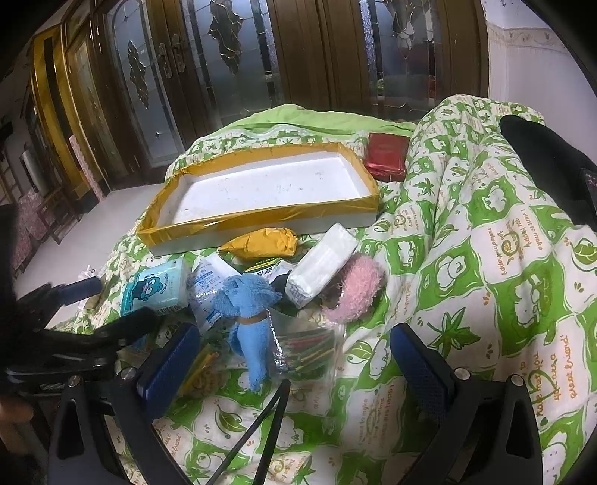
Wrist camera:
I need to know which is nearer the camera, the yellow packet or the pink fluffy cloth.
pink fluffy cloth
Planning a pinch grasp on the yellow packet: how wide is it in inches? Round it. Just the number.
1
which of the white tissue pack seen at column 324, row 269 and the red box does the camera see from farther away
red box
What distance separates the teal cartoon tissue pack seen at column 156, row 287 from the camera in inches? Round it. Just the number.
7
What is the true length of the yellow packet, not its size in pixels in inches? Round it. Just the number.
3
